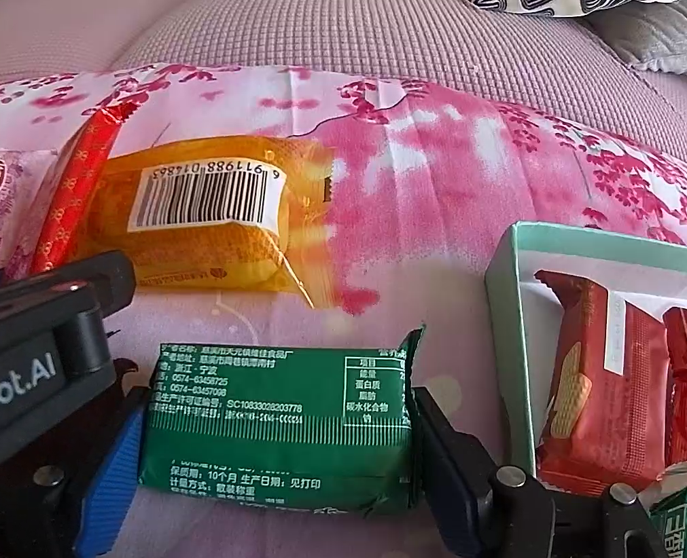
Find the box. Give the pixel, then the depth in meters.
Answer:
(504, 277), 0.132 meters

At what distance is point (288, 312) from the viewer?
0.461 ft

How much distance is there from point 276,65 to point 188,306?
20.4cm

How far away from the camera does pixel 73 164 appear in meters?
0.110

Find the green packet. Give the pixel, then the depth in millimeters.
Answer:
[278,417], 96 millimeters

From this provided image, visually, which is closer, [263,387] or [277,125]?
[263,387]

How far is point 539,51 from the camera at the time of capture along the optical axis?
11.49 inches

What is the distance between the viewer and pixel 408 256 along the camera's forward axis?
158 millimetres

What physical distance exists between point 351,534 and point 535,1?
17.11 inches

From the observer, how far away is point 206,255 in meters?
0.125

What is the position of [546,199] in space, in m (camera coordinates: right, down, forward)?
(0.100, -0.038, 0.184)

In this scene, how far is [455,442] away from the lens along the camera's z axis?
0.088 m

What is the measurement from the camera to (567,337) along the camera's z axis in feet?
0.413

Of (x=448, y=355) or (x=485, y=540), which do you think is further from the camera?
(x=448, y=355)

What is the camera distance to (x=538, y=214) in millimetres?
178

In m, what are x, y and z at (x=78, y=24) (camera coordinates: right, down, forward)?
(-0.305, -0.315, 0.360)

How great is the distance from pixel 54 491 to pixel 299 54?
0.962ft

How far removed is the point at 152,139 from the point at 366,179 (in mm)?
111

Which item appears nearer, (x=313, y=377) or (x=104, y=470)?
(x=104, y=470)
